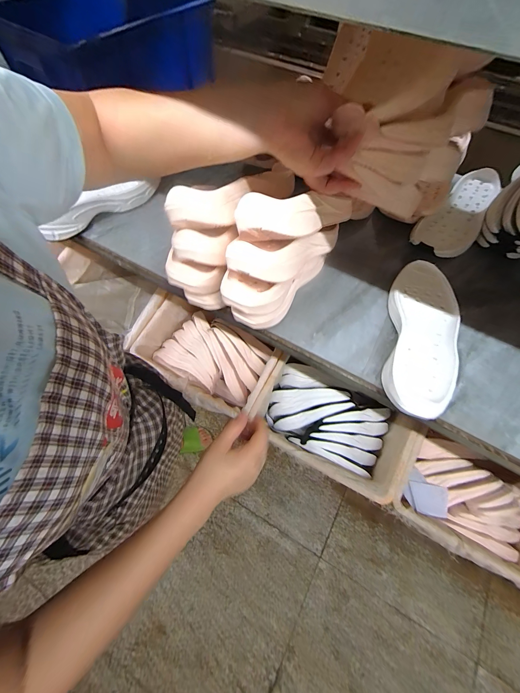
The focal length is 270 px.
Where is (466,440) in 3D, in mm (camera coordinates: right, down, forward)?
(305, 140, 394)

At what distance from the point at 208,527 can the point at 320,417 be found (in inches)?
27.55

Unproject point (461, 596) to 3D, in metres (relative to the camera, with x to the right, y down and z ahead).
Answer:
(0.762, 0.944, 1.007)

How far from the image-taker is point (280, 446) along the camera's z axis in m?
0.795

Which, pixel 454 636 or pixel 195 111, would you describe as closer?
pixel 195 111

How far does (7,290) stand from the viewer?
189 mm

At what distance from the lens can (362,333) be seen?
17.84 inches

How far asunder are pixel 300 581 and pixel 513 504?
30.15 inches

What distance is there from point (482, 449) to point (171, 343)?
3.052ft

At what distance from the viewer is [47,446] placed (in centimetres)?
19.8

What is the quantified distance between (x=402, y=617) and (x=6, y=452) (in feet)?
4.620

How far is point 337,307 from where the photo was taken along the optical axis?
480 millimetres

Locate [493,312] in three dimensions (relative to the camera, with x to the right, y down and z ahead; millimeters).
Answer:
(409, -60, 468)

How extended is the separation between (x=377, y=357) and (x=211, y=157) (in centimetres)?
35.8

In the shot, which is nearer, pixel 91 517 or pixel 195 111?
pixel 195 111

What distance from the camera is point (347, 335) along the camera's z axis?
45.0 cm

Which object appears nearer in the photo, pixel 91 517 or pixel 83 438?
pixel 83 438

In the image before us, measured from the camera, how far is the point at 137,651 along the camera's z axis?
2.929 feet

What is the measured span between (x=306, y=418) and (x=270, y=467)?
1.526ft

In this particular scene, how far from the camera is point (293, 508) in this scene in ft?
3.728

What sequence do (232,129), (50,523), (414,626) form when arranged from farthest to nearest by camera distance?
(414,626), (232,129), (50,523)

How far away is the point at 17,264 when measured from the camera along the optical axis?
20.7 centimetres

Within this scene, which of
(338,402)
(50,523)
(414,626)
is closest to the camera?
(50,523)
